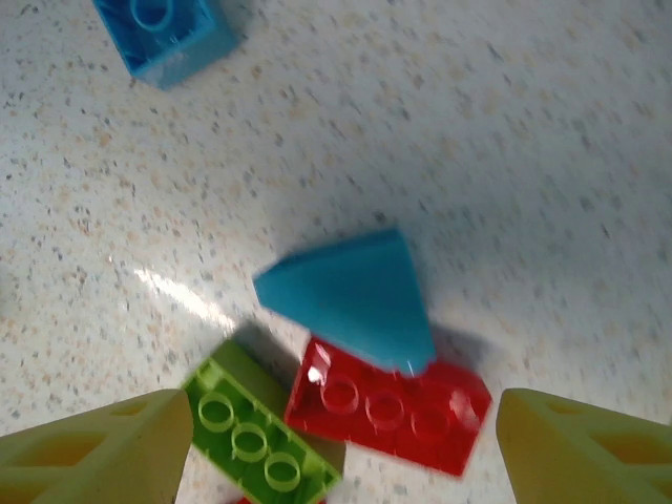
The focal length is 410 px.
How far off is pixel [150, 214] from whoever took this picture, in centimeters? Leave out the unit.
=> 15.8
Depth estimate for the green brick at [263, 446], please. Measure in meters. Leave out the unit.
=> 0.146
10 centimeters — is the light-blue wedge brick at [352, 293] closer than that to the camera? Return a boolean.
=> False
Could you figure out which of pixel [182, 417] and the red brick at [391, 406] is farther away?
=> red brick at [391, 406]
